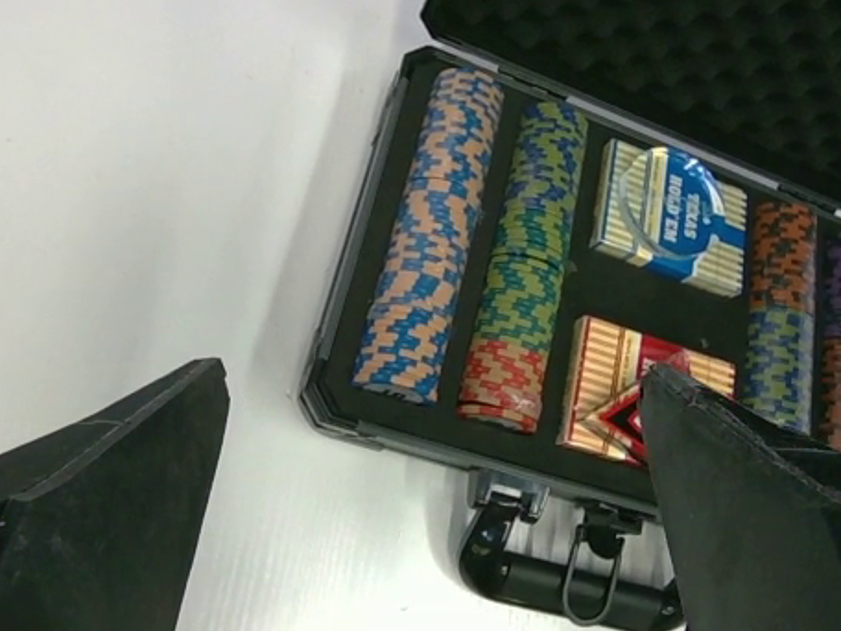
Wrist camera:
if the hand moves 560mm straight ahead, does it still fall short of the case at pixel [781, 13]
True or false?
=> False
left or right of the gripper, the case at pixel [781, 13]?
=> right
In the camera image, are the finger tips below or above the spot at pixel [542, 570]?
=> Above
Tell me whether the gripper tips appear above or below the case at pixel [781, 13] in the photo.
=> Below
